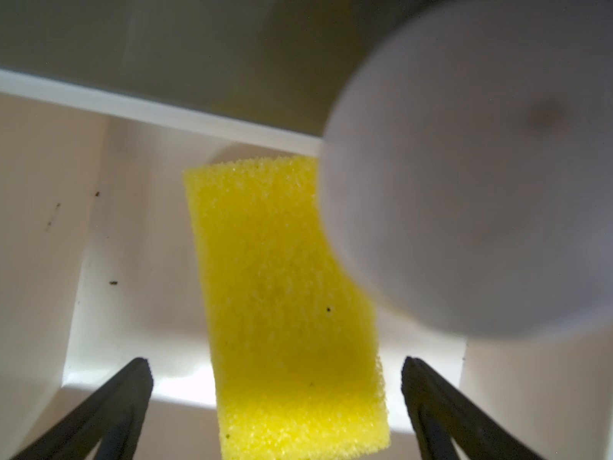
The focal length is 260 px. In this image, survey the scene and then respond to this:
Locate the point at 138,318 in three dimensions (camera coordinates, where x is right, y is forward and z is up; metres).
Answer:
(-0.075, 0.109, -0.037)

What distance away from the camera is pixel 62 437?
0.182 feet

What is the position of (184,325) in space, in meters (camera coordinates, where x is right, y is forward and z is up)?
(-0.056, 0.113, -0.041)

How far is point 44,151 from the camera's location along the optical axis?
7.9 cm

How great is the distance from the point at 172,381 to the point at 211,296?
0.051 m

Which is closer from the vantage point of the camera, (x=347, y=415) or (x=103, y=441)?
(x=103, y=441)

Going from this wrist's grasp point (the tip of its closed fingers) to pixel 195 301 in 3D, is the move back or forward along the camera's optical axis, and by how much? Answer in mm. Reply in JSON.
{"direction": "forward", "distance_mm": 18}

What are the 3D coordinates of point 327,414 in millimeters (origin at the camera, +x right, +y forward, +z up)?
(8, 105, -68)

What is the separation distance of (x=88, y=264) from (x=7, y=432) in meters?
0.061

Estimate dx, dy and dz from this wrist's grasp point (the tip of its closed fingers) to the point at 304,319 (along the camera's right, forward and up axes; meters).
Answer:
(0.009, 0.007, 0.016)

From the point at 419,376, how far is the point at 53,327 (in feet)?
0.467

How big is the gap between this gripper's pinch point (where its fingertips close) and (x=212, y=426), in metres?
0.054

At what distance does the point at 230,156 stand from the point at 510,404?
15.2cm

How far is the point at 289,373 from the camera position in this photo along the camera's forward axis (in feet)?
0.334

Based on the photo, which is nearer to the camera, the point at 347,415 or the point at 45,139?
the point at 45,139

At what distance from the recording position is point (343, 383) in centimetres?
10.6

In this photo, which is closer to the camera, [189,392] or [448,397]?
[448,397]

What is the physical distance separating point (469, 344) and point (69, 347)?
7.36 inches

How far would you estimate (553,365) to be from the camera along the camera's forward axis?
0.338ft

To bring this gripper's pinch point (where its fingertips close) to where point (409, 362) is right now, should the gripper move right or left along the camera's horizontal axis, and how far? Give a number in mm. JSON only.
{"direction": "right", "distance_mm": 47}

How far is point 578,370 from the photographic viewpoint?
0.316 ft

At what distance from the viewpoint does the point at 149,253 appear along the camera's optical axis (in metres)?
0.109

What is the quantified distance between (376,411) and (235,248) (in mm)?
84

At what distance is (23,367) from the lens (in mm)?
87

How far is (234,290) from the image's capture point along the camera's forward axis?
9.7 centimetres
